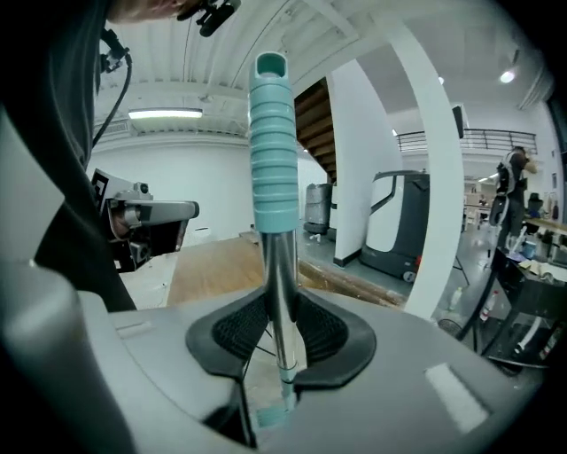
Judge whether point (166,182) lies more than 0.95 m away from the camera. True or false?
True
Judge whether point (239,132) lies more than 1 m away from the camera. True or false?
True
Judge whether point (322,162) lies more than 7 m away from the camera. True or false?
False
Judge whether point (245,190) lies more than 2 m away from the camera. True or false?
True
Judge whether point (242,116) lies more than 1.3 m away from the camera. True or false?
True
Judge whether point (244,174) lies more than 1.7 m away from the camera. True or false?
True
